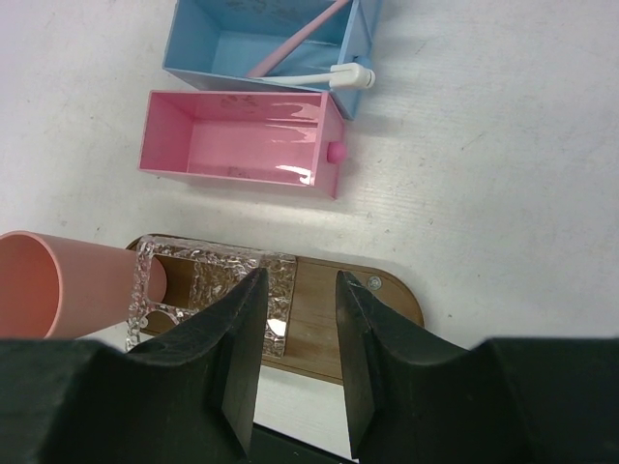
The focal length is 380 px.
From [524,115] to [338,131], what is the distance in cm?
15.5

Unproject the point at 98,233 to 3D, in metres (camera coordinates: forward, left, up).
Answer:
(0.437, 0.242, -0.003)

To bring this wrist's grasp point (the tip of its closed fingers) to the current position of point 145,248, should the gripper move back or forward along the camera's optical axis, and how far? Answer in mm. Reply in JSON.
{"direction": "forward", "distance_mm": 136}

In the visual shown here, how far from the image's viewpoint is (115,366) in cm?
3.7

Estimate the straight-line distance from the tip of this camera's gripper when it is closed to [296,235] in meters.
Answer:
0.22

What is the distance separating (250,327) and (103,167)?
417 mm

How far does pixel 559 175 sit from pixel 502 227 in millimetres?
60

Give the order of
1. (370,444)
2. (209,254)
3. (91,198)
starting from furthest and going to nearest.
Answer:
(91,198) > (209,254) > (370,444)

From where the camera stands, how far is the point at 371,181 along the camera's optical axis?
347 millimetres

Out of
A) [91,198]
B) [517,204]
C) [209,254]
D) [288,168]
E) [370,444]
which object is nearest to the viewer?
[370,444]

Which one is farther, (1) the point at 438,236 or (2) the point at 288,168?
(2) the point at 288,168

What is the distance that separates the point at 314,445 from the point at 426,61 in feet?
1.19

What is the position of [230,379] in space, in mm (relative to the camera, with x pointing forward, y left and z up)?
(76, 15, -30)

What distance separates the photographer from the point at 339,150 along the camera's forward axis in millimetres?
315

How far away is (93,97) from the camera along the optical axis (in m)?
0.45

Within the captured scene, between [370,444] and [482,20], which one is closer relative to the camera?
[370,444]

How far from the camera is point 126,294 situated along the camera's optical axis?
1.024ft

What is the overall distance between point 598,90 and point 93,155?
0.51 metres

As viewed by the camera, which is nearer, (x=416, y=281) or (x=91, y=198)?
(x=416, y=281)

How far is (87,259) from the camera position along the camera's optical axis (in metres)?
0.28

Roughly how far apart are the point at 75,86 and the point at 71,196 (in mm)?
137

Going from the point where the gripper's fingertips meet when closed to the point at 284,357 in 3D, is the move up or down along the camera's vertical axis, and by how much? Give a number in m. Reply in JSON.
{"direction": "down", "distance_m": 0.091}

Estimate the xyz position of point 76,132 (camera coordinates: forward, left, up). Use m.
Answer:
(0.457, 0.279, 0.119)

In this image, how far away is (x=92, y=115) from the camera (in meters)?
0.45

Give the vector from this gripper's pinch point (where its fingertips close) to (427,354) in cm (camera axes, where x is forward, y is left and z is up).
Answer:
(-8.0, -2.5, -0.4)

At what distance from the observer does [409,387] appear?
46 mm

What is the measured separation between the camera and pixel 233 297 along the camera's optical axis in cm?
11.0
